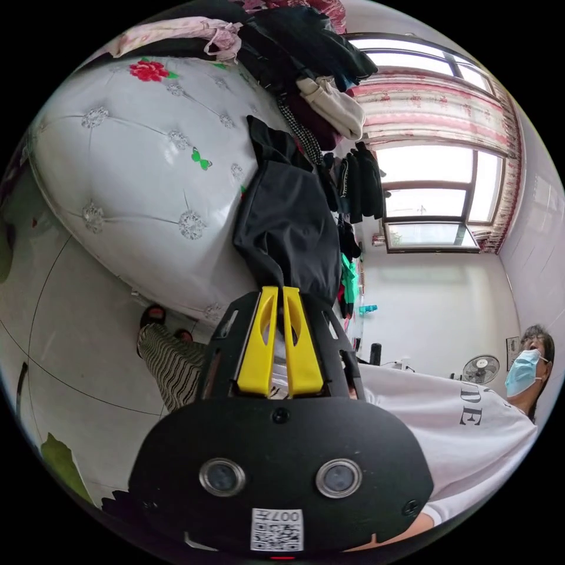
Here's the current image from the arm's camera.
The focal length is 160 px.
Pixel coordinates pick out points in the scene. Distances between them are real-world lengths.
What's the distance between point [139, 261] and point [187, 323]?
approximately 79.6 cm

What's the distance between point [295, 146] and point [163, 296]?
approximately 45.2 cm

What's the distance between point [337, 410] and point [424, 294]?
approximately 207.9 cm

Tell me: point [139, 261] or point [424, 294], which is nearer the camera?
point [139, 261]

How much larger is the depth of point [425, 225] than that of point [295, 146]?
approximately 119.6 cm

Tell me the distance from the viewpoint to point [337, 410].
approximately 4.7 cm

